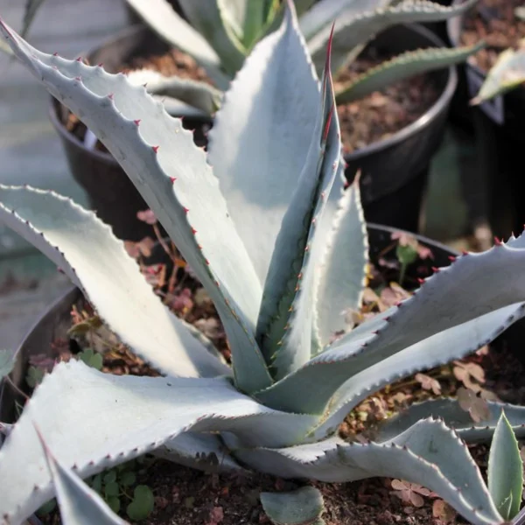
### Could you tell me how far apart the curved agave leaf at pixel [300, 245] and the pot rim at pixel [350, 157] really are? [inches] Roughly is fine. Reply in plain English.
Measured point to point, the curved agave leaf at pixel [300, 245] and the pot rim at pixel [350, 157] are 8 inches apart.

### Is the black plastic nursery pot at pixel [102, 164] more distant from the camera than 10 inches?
Yes.

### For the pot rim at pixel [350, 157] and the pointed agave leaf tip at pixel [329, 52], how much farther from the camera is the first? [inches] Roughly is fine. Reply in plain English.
With the pointed agave leaf tip at pixel [329, 52] set to zero depth, the pot rim at pixel [350, 157] sits at 9 inches.

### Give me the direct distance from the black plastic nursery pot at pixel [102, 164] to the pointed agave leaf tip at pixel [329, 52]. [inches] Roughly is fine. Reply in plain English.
As the crow flies, the black plastic nursery pot at pixel [102, 164] to the pointed agave leaf tip at pixel [329, 52] is 12 inches.

